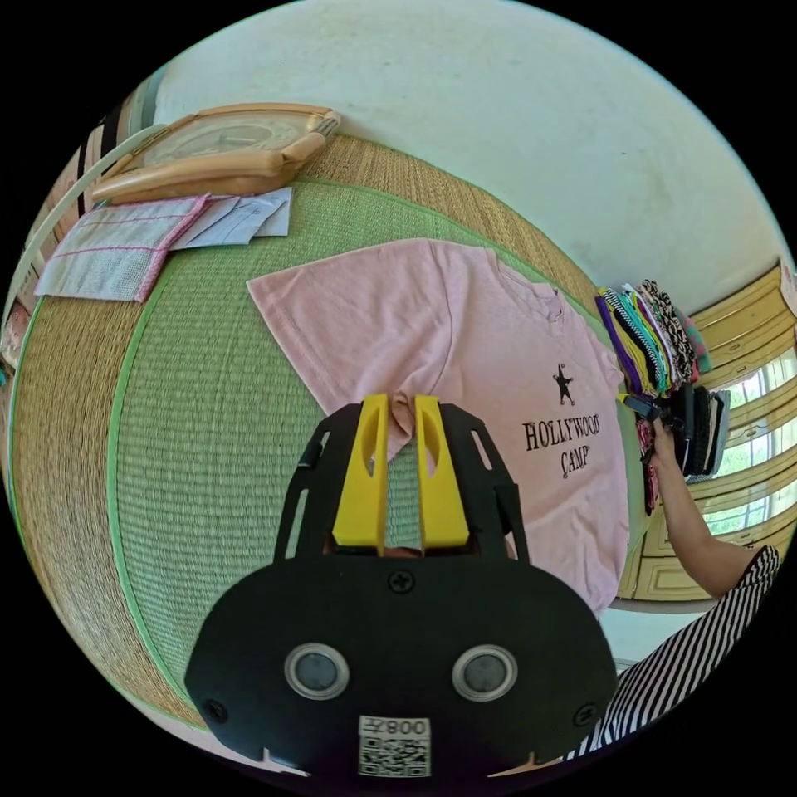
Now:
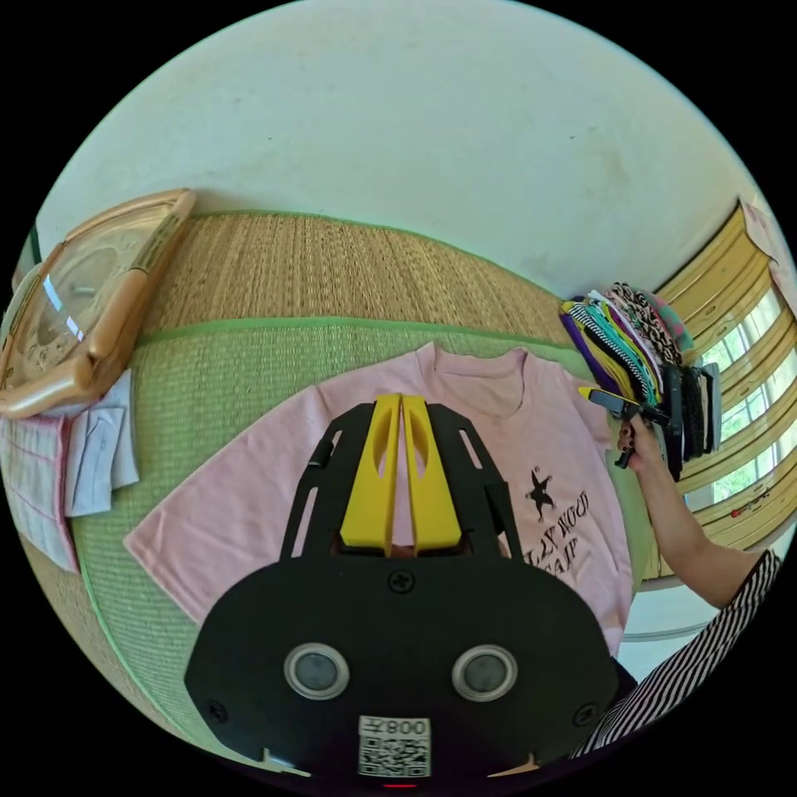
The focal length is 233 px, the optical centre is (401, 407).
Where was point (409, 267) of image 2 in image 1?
[485, 211]
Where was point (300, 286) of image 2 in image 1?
[415, 191]
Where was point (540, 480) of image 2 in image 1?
[564, 376]
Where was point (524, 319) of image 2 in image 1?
[563, 279]
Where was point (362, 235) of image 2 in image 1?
[453, 181]
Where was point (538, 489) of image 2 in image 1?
[562, 380]
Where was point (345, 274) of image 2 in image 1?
[444, 197]
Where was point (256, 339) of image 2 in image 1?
[388, 204]
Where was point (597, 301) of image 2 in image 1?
[628, 292]
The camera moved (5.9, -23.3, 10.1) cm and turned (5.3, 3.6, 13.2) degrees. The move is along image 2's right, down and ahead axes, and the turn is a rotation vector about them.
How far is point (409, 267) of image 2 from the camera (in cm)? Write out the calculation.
Match in image 1: (485, 211)
Lens distortion: too large to triangulate
Depth by eye ≈ 43.4 cm
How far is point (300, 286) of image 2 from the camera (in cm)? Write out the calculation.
Match in image 1: (415, 191)
Lens distortion: too large to triangulate
Depth by eye ≈ 30.9 cm
